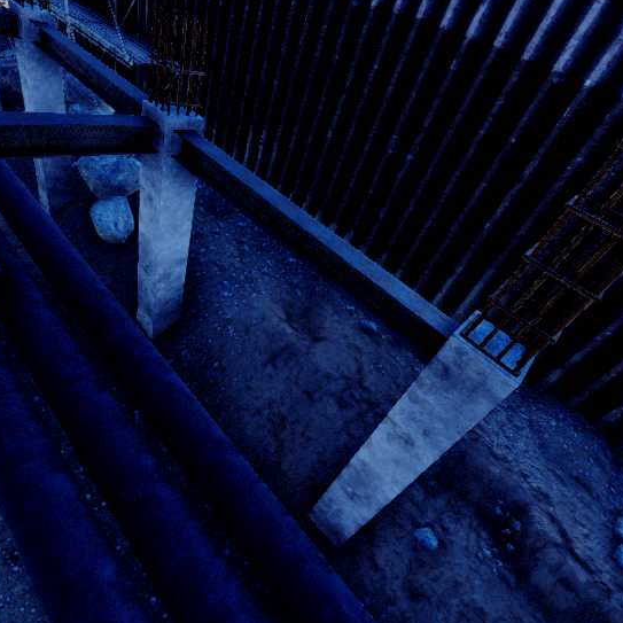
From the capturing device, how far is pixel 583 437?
262 inches

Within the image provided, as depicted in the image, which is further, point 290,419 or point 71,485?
point 290,419

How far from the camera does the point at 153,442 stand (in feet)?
21.9

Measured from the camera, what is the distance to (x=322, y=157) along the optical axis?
336 inches

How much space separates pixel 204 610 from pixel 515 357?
368 cm

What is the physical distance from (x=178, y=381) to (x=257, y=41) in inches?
327

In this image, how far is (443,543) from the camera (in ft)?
18.0

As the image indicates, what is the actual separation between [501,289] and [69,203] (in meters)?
10.3

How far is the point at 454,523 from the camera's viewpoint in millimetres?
5642

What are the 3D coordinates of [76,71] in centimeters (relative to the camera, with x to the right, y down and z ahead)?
(-426, -434, 635)

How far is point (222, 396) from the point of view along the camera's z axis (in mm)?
6847

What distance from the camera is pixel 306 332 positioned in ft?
25.1

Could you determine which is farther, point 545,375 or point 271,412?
point 545,375

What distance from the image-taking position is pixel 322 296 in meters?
8.55

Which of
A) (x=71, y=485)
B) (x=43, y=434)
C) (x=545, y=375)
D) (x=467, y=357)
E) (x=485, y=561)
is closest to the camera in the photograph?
(x=467, y=357)

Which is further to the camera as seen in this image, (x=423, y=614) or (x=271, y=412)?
(x=271, y=412)

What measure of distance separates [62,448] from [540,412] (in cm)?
840

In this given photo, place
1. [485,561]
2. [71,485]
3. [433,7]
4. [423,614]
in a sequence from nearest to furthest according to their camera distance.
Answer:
[71,485]
[423,614]
[485,561]
[433,7]

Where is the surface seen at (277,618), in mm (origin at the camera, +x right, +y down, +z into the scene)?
(-456, 3945, 4848)

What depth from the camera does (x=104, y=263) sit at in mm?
8250

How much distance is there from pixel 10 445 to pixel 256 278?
5.38 metres

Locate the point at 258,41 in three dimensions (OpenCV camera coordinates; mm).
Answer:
(-1296, -6550, 8646)

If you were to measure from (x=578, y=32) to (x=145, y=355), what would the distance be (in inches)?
302
